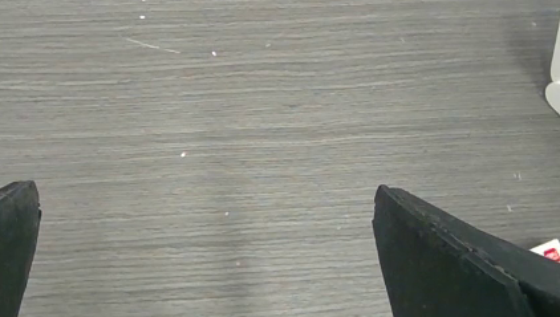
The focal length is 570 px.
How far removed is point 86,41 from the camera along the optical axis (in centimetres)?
36.5

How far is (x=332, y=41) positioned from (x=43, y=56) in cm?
19.3

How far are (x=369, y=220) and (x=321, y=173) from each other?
40 millimetres

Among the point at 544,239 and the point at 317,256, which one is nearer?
the point at 317,256

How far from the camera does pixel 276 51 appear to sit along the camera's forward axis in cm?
38.2

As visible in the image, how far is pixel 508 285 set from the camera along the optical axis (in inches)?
3.42

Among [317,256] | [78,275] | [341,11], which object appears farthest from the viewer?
[341,11]

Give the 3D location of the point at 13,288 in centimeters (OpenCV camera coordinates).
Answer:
(-6.0, 3.0, 12.6)

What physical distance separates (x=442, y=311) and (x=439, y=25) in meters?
0.327

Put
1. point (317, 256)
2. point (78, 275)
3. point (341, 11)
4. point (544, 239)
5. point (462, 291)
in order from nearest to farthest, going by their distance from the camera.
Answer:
point (462, 291), point (78, 275), point (317, 256), point (544, 239), point (341, 11)

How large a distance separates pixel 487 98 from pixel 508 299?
328mm

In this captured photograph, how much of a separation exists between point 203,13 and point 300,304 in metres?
0.198

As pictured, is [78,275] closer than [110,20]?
Yes

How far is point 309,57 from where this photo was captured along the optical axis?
0.384 m

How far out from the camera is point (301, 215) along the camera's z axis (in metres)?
0.352

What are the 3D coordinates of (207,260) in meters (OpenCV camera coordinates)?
(-0.043, 0.060, 0.336)

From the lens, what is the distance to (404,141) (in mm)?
375

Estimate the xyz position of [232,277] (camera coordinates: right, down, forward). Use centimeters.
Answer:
(-2.8, 6.9, 33.6)

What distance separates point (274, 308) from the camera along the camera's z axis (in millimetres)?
335

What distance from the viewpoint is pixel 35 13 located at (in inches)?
14.41

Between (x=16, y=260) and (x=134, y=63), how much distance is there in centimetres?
25.7

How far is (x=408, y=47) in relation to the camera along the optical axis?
39.6cm

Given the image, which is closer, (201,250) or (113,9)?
(201,250)
